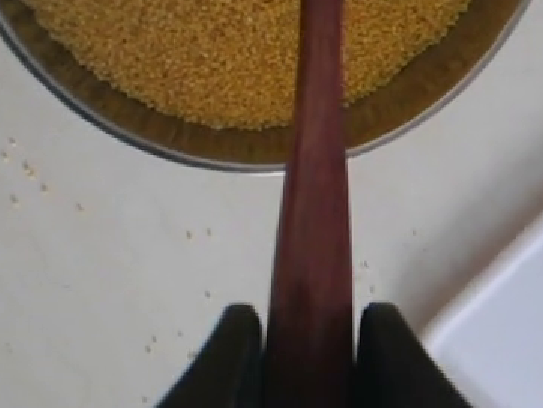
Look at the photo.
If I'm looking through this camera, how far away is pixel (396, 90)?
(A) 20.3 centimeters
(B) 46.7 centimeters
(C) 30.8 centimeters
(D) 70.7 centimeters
A
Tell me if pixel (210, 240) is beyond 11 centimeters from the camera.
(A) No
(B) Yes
B
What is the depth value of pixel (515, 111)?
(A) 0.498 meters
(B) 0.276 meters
B
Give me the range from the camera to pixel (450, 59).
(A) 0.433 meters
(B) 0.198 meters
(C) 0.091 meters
B
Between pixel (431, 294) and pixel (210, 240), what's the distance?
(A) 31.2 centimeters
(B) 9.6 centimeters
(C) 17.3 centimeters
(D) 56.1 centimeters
B
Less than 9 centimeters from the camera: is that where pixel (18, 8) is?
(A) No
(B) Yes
A
